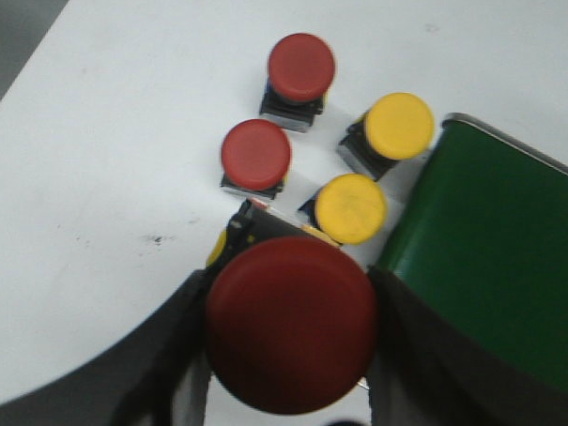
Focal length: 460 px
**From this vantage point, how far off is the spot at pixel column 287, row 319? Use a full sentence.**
The distance between the lens and the spot at pixel column 287, row 319 is 10.0 centimetres.

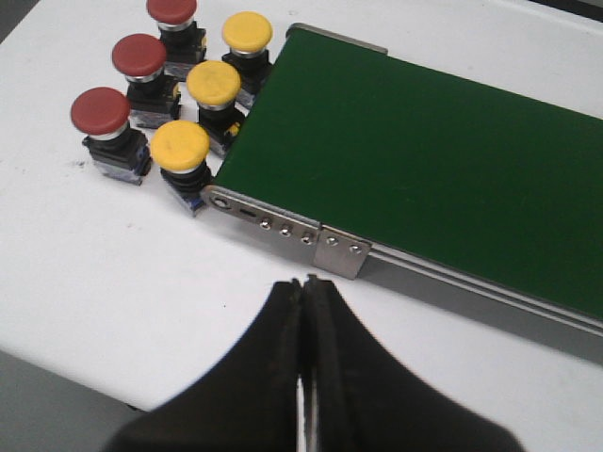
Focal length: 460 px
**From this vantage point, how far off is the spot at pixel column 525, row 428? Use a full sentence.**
The distance between the lens and the spot at pixel column 525, row 428 is 31.0 centimetres.

